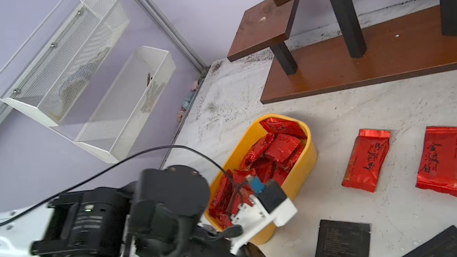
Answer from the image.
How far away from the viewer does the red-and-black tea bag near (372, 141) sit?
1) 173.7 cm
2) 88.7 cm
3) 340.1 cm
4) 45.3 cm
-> 4
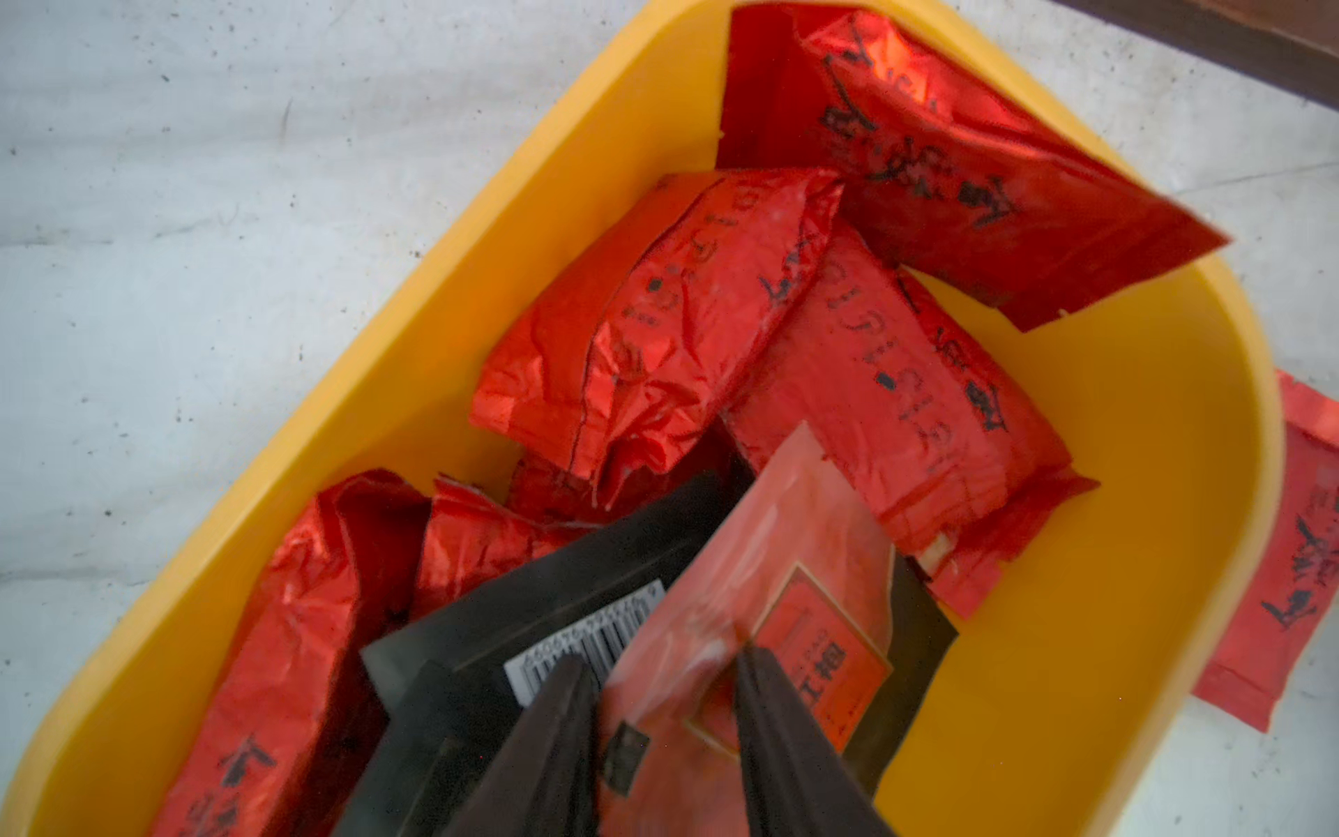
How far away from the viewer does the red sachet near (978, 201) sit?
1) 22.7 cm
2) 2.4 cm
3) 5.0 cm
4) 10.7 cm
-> 4
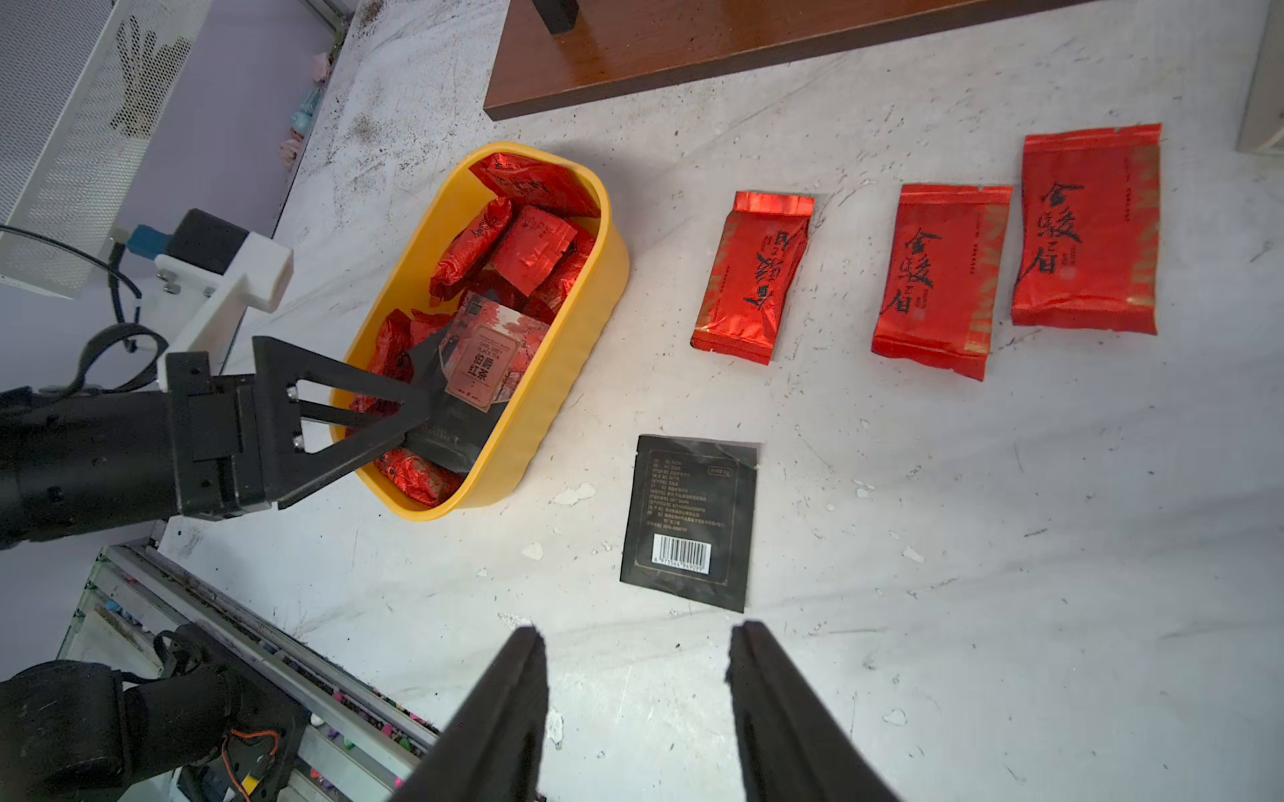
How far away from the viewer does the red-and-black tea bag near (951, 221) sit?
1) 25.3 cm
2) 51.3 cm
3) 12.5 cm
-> 1
